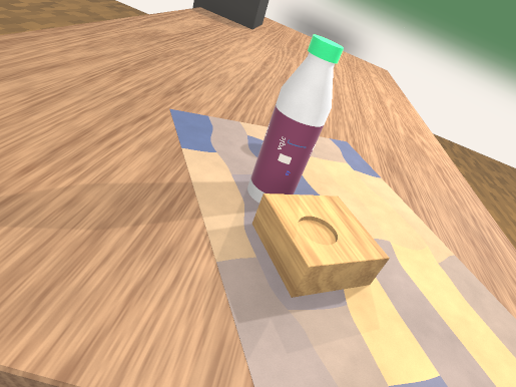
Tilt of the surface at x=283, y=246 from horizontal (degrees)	90°
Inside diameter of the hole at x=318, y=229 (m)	0.039 m
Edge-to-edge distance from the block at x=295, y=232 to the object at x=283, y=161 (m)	0.025 m
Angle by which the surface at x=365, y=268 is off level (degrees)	90°
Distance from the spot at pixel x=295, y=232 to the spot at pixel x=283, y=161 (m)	0.089 m
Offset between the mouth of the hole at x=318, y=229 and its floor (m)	0.005 m
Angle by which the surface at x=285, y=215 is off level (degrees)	1°
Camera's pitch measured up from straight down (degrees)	59°
